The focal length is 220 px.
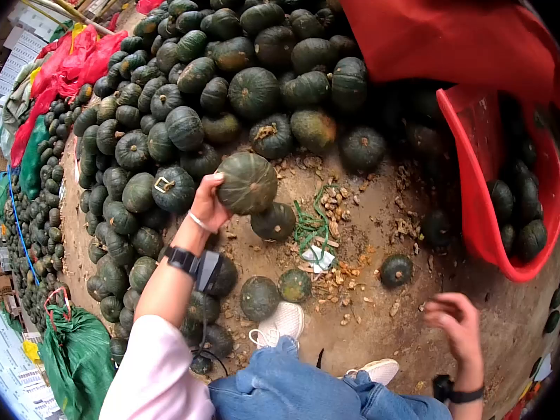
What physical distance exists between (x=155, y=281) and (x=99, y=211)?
1.704 ft

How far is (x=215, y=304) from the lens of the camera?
20.24 inches

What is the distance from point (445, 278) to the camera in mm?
428

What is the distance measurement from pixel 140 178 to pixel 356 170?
548mm

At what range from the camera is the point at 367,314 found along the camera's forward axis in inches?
18.49

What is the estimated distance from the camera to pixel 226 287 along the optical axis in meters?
0.476

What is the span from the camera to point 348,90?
1.118 ft

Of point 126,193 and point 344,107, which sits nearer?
point 344,107

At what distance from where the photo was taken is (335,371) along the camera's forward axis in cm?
46.9

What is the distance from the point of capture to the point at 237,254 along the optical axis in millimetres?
540

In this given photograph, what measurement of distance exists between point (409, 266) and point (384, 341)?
235 mm

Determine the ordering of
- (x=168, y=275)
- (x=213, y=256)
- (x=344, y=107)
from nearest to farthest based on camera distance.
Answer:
(x=168, y=275)
(x=213, y=256)
(x=344, y=107)

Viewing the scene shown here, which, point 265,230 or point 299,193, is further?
point 299,193

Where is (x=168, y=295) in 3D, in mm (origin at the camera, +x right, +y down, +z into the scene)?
(-169, 132, 279)

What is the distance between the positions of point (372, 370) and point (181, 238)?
22.74 inches

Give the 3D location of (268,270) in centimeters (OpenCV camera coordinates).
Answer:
(-2.8, 15.1, 52.3)

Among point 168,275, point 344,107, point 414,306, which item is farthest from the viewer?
point 414,306

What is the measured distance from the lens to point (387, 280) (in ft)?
1.415

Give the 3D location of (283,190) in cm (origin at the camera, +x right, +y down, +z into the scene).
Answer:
(0.8, -4.8, 53.1)

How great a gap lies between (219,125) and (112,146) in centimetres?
35.5

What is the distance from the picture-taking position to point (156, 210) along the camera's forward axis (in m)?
0.513

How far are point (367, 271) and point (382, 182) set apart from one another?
0.720 feet

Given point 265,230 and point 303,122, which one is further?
point 265,230
